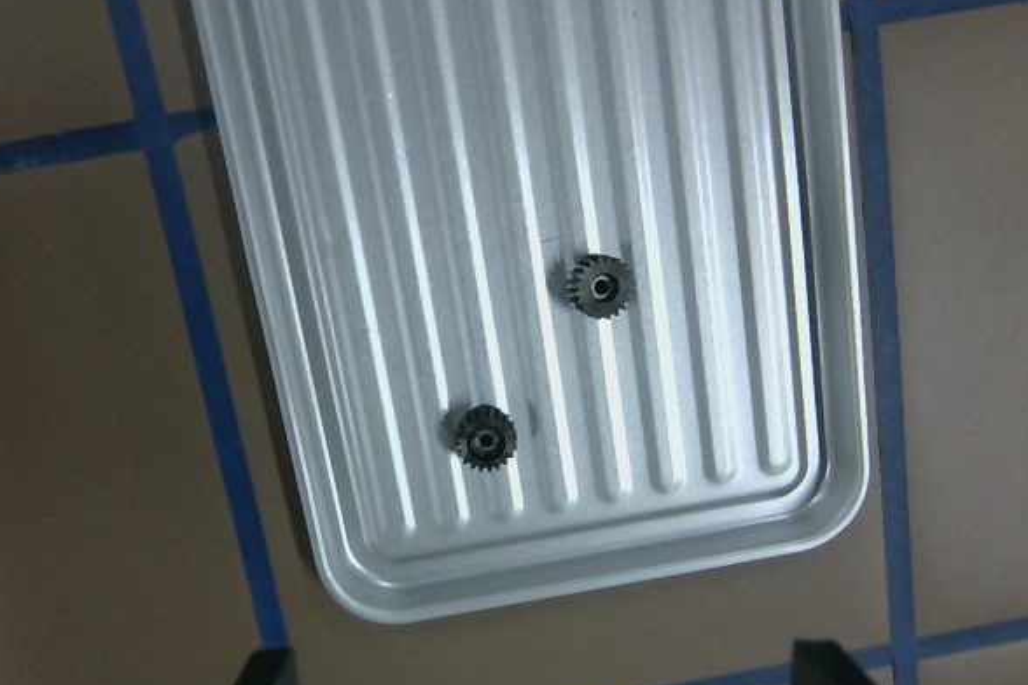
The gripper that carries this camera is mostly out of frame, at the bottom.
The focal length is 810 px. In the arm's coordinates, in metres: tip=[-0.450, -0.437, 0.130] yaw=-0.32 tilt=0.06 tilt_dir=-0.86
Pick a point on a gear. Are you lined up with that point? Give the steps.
Gear: pixel (602, 282)
Going straight down, the gripper lands at: (494, 477)
Error right in the picture: about 0.038 m
Error up in the picture: about 0.070 m
Picture right, in the arm's axes = (cos(yaw), sin(yaw)) = (cos(-0.32), sin(-0.32)) = (0.949, -0.315)
Picture up, in the arm's axes = (-sin(yaw), cos(yaw)) = (0.315, 0.949)
Move = error right * picture right + error up * picture up = 0.038 * (0.949, -0.315) + 0.070 * (0.315, 0.949) = (0.058, 0.054) m
New position = tip + move = (-0.450, -0.437) + (0.058, 0.054) = (-0.392, -0.383) m
Length of the move = sqrt(0.058^2 + 0.054^2) = 0.079 m
Lined up (within 0.02 m)? 0.079 >= 0.02, so no
